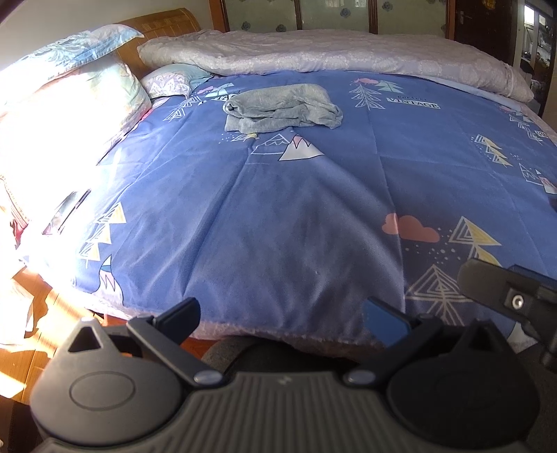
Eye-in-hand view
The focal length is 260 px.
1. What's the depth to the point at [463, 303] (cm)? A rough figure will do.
Its depth is about 24 cm.
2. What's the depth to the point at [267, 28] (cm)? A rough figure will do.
Its depth is about 167 cm.
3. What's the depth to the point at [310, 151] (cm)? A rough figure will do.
Its depth is about 45 cm.
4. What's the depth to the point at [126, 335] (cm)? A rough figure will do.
Its depth is about 8 cm.
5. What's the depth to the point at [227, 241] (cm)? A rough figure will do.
Its depth is about 34 cm.
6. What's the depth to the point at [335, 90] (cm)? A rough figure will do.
Its depth is about 68 cm.
